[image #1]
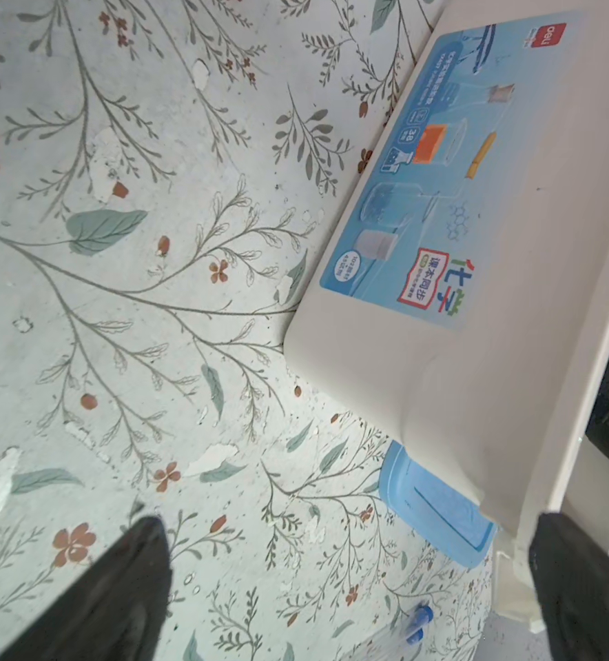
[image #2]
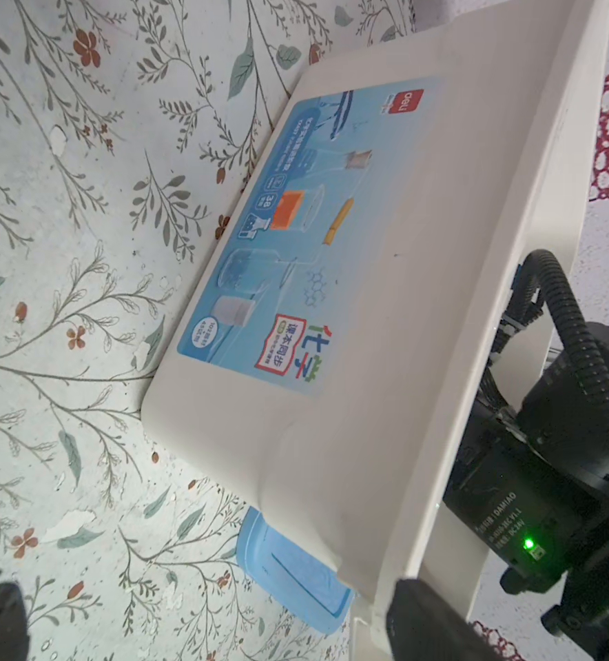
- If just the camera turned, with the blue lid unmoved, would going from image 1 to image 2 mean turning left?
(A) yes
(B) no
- (B) no
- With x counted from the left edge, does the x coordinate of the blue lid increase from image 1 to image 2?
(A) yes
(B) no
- (B) no
